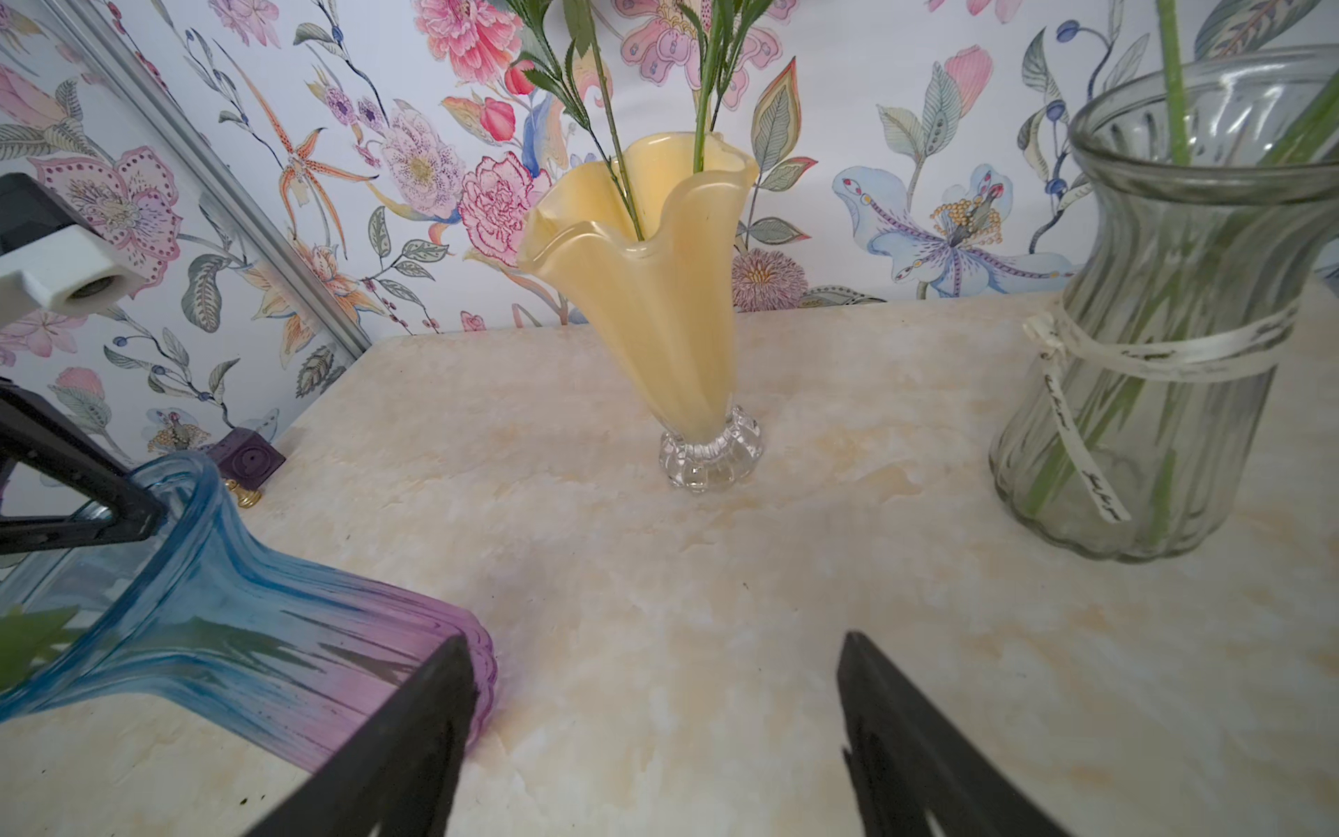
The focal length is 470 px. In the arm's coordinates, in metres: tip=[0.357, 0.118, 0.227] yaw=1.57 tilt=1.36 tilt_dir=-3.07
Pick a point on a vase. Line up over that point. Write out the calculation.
Vase: at (253, 616)
Going straight down, the gripper lands: below the picture
Gap right in the picture: about -0.204 m
Gap up in the picture: about 0.061 m
Picture right, in the arm's axes = (cos(yaw), sin(yaw)) = (cos(1.57), sin(1.57)) = (0.001, 1.000)
Picture up, in the arm's axes = (-sin(yaw), cos(yaw)) = (-1.000, 0.001)
Move = gap right * picture right + gap up * picture up = -0.204 * (0.001, 1.000) + 0.061 * (-1.000, 0.001) = (-0.061, -0.204) m
Target = tip + move = (0.357, 0.118) + (-0.061, -0.204) = (0.296, -0.086) m
Distance to move = sqrt((-0.061)^2 + (-0.204)^2) = 0.213 m
Lined up before moving (within 0.02 m)? 0.213 >= 0.02, so no
